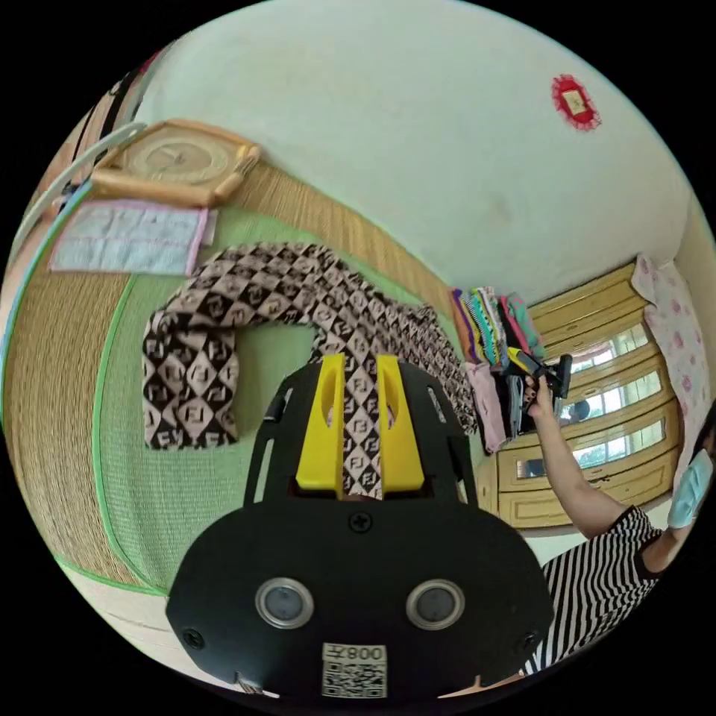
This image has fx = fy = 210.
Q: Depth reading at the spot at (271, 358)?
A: about 12.5 in
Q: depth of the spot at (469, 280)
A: about 44.8 in
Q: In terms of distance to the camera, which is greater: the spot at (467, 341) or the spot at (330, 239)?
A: the spot at (467, 341)
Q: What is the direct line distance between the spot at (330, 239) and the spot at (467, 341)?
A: about 31.5 in
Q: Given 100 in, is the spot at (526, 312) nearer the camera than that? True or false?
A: true
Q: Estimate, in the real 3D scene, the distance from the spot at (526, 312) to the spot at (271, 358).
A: about 58.0 in
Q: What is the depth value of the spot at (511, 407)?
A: about 43.1 in
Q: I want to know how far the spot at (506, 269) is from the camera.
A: about 40.2 in
